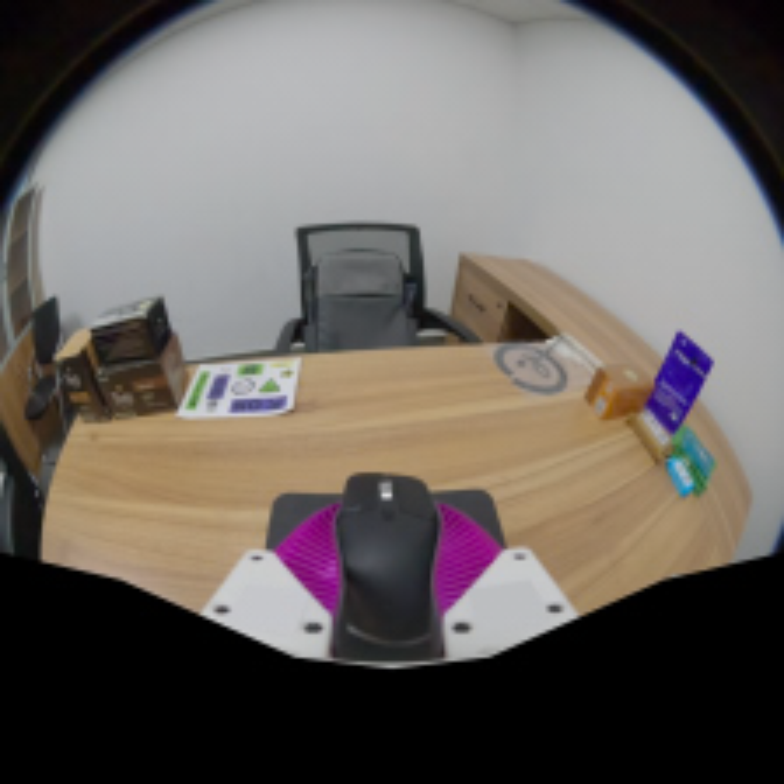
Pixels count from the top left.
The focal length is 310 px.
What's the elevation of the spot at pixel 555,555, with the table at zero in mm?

It's 0 mm up.

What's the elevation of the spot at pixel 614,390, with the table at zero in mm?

Its height is 67 mm.

